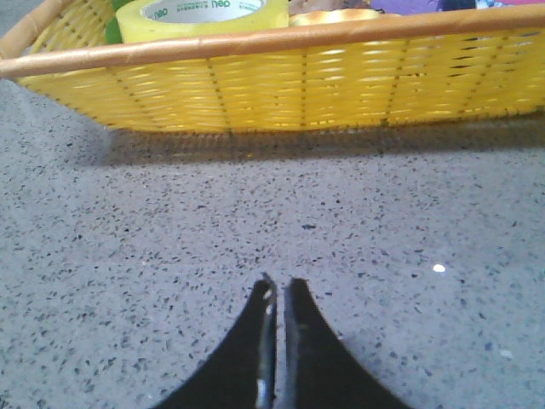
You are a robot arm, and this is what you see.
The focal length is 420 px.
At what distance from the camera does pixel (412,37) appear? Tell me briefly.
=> The camera is separated from pixel (412,37) by 17.9 cm.
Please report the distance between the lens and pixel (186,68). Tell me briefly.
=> Looking through the camera, pixel (186,68) is about 19.6 cm away.
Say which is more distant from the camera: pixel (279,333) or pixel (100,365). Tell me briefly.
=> Looking at pixel (279,333) and pixel (100,365), the one further back is pixel (100,365).
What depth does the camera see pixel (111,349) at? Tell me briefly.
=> From the lens, pixel (111,349) is about 15.1 cm away.
